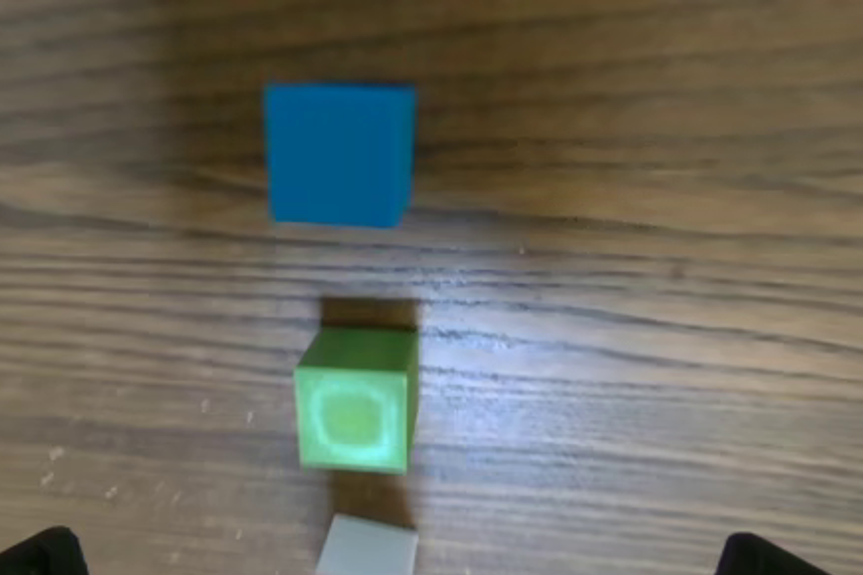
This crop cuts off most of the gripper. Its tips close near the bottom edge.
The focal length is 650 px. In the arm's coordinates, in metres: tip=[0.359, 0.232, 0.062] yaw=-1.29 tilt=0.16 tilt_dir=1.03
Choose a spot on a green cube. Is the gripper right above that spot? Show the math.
Green cube: at (360, 363)
Spot straight below the gripper: (438, 372)
Offset right in the image ≈ -0.017 m
Offset up in the image ≈ 0.009 m
Image right, in the arm's axes = (cos(yaw), sin(yaw)) = (cos(-1.29), sin(-1.29)) = (0.277, -0.961)
Image up, in the arm's axes = (-sin(yaw), cos(yaw)) = (0.961, 0.277)
Move = offset right × image right + offset up × image up = -0.017 × (0.277, -0.961) + 0.009 × (0.961, 0.277) = (0.004, 0.019) m
Goal = tip + move = (0.359, 0.232) + (0.004, 0.019) = (0.363, 0.251) m
Length of the move = √(0.004² + 0.019²) = 0.019 m
Lined up (within 0.02 m)? 0.019 < 0.02, so yes
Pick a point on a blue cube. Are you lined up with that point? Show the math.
Blue cube: at (338, 125)
Spot straight below the gripper: (438, 372)
Offset right in the image ≈ -0.021 m
Offset up in the image ≈ 0.061 m
Image right, in the arm's axes = (cos(yaw), sin(yaw)) = (cos(-1.29), sin(-1.29)) = (0.277, -0.961)
Image up, in the arm's axes = (-sin(yaw), cos(yaw)) = (0.961, 0.277)
Move = offset right × image right + offset up × image up = -0.021 × (0.277, -0.961) + 0.061 × (0.961, 0.277) = (0.053, 0.037) m
Goal = tip + move = (0.359, 0.232) + (0.053, 0.037) = (0.412, 0.269) m
Length of the move = √(0.053² + 0.037²) = 0.065 m
Lined up (within 0.02 m)? 0.065 ≥ 0.02, so no
